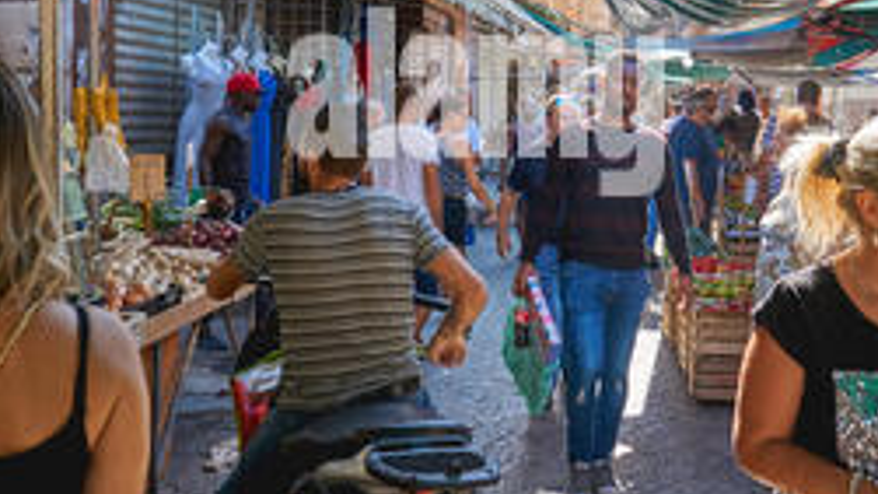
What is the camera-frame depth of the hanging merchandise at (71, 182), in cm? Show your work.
Edges: (67, 119), (75, 230)
True size across the line of sight ≈ 36.1 cm
Apparent size = √((75 - 67)² + (230 - 119)²) = 111 px
Focal length ≈ 1010 px
Distance from the camera = focal length × true size / apparent size = 1010 × 36.1 / 111 = 328.5 cm
